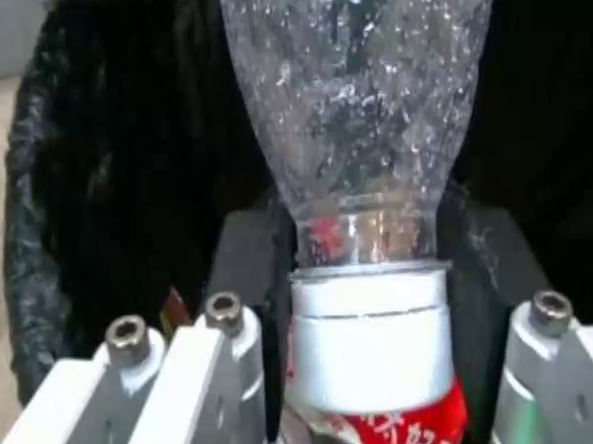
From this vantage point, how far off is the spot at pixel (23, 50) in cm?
Relative to the camera, the spot at pixel (23, 50) sits at a depth of 73.8 cm.
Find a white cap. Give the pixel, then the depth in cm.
(368, 340), 10.2 cm
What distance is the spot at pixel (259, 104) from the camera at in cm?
Measured from the camera, the spot at pixel (259, 104) is 11.1 cm away.
